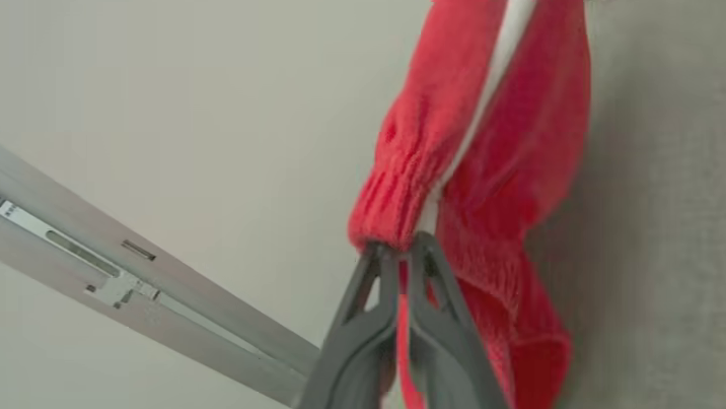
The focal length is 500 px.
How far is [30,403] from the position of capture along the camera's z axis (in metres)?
0.43

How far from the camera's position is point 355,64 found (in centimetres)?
66.9

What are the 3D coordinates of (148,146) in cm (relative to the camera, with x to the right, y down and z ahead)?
(-21.5, -5.8, 50.8)

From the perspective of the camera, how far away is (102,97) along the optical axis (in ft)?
1.60

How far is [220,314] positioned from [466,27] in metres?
0.47

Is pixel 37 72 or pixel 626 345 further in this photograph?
pixel 37 72

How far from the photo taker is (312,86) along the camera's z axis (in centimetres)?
62.7

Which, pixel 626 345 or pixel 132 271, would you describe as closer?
pixel 626 345

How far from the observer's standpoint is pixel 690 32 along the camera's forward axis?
0.33 meters

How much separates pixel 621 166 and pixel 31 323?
48.8 cm

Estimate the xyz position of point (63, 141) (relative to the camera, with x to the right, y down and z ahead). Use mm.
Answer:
(-277, -58, 467)

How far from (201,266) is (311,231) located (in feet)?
0.45

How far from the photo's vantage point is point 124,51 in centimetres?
50.5

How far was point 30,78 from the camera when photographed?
457 millimetres

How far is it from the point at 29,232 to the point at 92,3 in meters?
0.23

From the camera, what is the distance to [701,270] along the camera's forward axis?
0.22 metres

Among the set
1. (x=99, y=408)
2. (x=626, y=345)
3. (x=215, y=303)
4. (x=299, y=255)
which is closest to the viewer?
(x=626, y=345)

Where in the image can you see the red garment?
(489, 106)
